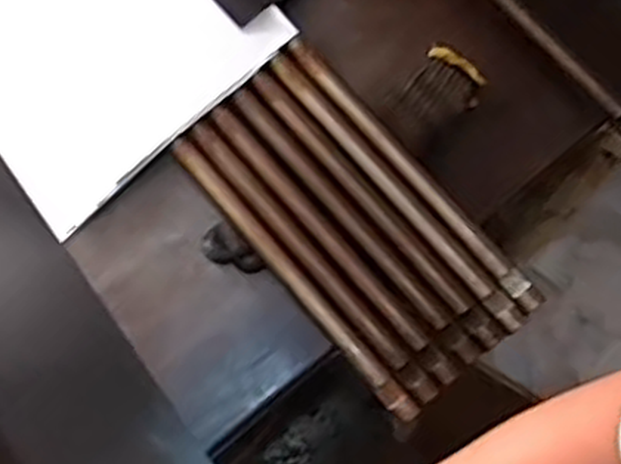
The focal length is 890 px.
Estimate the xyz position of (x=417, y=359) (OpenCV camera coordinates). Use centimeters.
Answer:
(7.3, 8.8, 61.3)

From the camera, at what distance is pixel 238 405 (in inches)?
24.67

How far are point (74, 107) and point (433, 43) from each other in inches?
10.72

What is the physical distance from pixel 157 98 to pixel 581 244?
0.716 metres

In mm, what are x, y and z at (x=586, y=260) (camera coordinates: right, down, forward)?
(360, 40, 1194)

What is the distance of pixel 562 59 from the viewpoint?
67.8 cm

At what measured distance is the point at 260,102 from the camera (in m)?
0.658

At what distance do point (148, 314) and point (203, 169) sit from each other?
4.42 inches

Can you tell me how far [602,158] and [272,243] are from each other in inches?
14.80

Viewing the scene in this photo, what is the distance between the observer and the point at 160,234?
2.119 feet

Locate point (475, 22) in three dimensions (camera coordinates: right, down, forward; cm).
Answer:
(12.0, -15.3, 67.8)

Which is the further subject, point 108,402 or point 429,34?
point 429,34

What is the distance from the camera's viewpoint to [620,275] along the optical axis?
1.196 metres

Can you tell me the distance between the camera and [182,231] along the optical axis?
25.38 inches

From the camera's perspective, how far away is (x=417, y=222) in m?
0.638

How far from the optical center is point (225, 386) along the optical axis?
2.063ft

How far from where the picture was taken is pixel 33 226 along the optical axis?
0.649 metres

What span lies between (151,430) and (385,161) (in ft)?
0.833

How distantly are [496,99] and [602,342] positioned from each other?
632 millimetres
